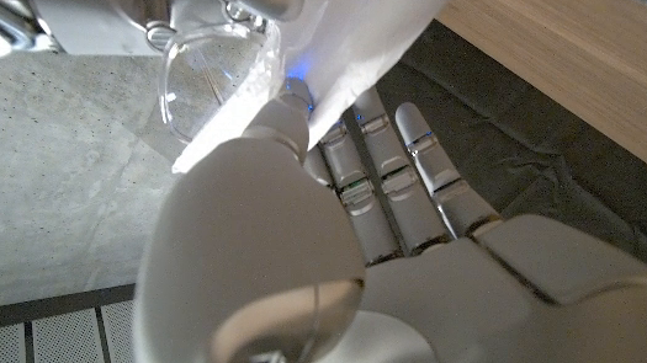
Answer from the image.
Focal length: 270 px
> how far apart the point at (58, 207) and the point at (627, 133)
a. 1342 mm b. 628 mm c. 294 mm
a
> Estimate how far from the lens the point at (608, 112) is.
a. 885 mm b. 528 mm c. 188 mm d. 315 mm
d
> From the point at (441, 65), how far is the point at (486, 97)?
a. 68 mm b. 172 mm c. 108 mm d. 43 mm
c
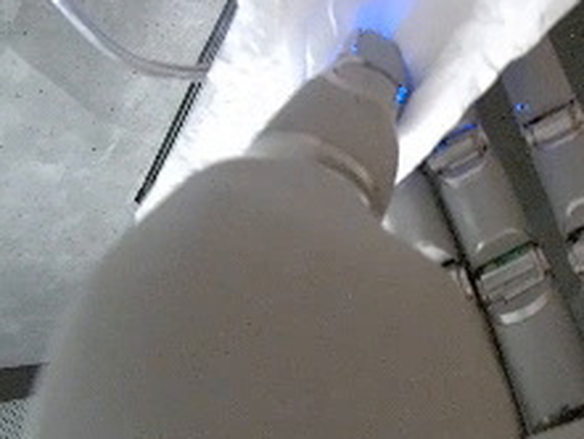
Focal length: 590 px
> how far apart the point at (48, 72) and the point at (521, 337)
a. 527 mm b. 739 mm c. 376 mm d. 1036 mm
d
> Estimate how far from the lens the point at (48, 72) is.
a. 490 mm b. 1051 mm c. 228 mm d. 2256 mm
b
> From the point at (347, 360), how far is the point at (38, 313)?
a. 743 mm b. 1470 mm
b
